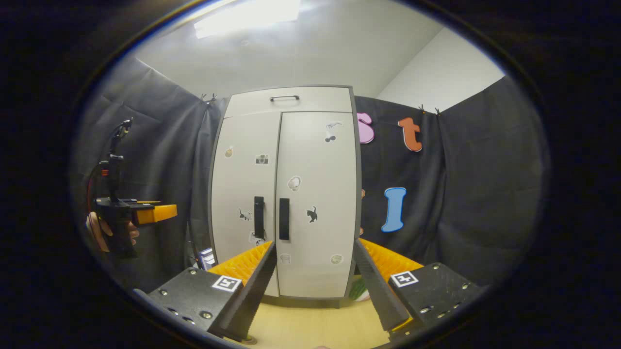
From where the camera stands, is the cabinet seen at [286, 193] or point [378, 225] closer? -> cabinet seen at [286, 193]
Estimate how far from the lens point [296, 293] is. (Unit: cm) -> 43.2
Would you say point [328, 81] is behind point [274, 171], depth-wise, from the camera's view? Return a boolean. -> True
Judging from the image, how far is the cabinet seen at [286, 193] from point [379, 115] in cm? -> 85.6
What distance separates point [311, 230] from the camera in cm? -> 46.0
